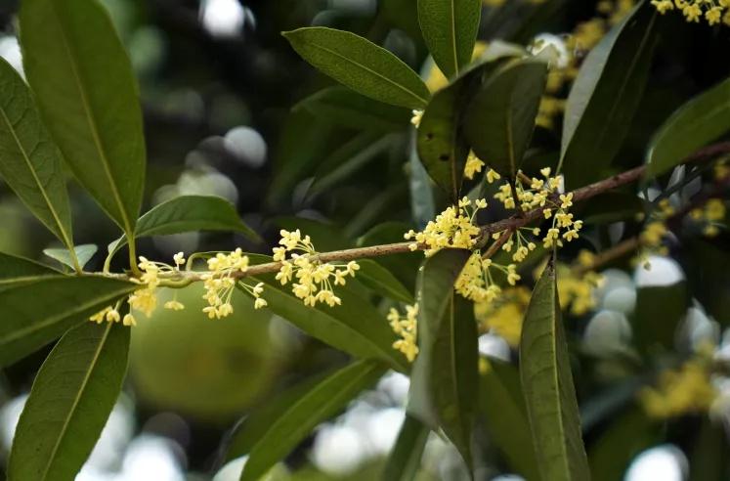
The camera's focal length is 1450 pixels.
dist the green fruit located at column 202, row 357 to the green leaf located at column 446, row 353:
37.7 cm.
d(pixel column 136, row 293, the yellow flower cluster located at column 144, row 293):
1.1 cm.
larger camera distance the green fruit located at column 202, row 357 or the yellow flower cluster located at column 144, row 293:
The green fruit.
true distance pixel column 455, row 414 to pixel column 721, row 209:
23.4 cm.
camera-nearest of the green leaf located at column 446, row 353 and pixel column 159, row 386:
The green leaf located at column 446, row 353.
farther of pixel column 721, row 209 and pixel column 136, row 293:
Pixel column 721, row 209.
